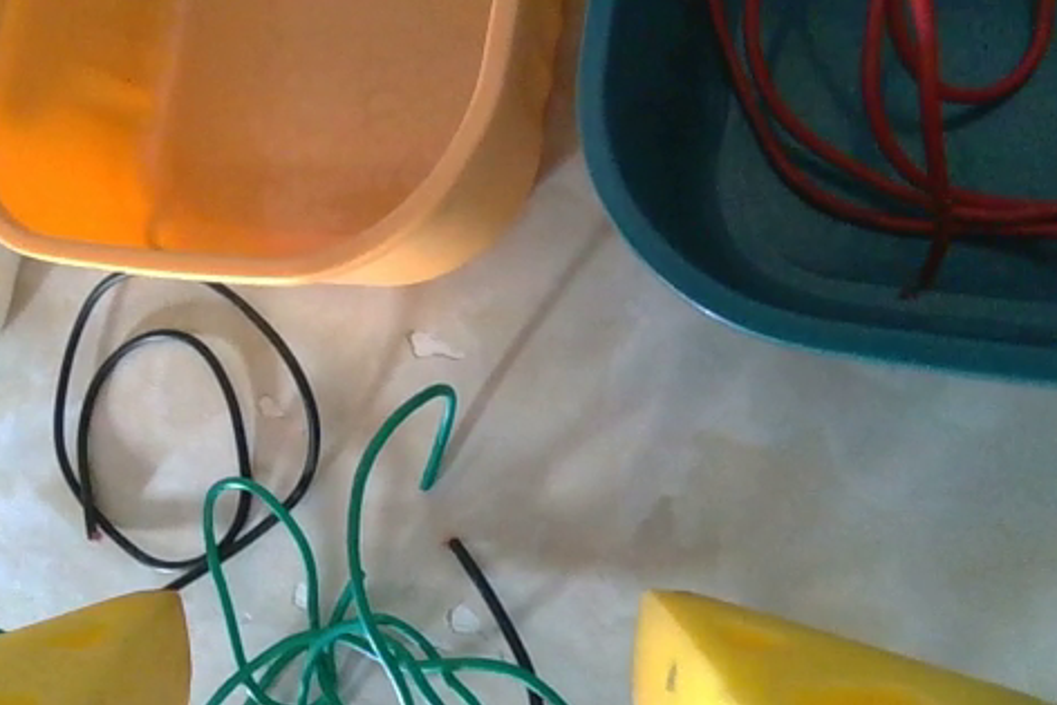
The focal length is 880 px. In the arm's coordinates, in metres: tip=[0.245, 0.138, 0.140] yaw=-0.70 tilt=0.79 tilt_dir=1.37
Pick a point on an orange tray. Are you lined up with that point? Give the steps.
Orange tray: pixel (251, 25)
Spot straight below the gripper: (648, 561)
Gap right in the picture ≈ -0.114 m
Gap up in the picture ≈ 0.165 m
Picture right, in the arm's axes = (cos(yaw), sin(yaw)) = (cos(-0.70), sin(-0.70)) = (0.765, -0.644)
Picture up, in the arm's axes = (-sin(yaw), cos(yaw)) = (0.644, 0.765)
Move = gap right * picture right + gap up * picture up = -0.114 * (0.765, -0.644) + 0.165 * (0.644, 0.765) = (0.019, 0.200) m
New position = tip + move = (0.245, 0.138) + (0.019, 0.200) = (0.264, 0.338) m
Distance to move = sqrt(0.019^2 + 0.200^2) = 0.201 m
Lined up (within 0.02 m)? 0.201 >= 0.02, so no
